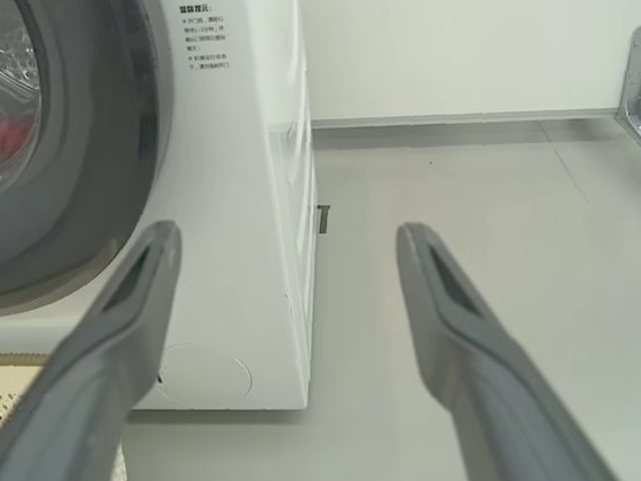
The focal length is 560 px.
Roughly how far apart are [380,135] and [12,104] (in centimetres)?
75.0

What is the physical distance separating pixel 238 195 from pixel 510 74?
689mm

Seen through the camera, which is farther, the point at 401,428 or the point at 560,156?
the point at 560,156

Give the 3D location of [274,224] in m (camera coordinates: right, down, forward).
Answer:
(-0.036, -0.012, 0.425)

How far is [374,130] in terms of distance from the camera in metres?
1.09

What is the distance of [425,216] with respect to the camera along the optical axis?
34.04 inches

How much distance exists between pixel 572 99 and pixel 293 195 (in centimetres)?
67.1

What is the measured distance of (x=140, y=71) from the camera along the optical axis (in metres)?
0.31

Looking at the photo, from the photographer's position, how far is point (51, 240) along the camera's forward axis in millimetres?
392

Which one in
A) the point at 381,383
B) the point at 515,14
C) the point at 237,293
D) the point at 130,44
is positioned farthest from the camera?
the point at 515,14

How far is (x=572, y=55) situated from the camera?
91.0 cm

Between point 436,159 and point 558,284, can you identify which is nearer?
point 558,284

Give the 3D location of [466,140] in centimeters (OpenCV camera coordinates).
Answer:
(26.5, -18.4, 103.9)

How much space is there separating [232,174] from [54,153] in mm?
124

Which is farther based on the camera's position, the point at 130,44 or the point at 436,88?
the point at 436,88

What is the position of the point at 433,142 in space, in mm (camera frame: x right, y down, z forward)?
(205, -180, 1039)

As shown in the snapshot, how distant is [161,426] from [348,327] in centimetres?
24.2

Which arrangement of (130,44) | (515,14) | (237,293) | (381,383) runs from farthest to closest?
(515,14) → (381,383) → (237,293) → (130,44)

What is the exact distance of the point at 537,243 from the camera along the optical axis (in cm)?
80.0

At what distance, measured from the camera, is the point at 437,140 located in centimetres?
104.5

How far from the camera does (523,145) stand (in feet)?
3.33

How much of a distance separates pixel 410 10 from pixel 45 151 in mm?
673

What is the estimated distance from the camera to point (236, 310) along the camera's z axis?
0.48m
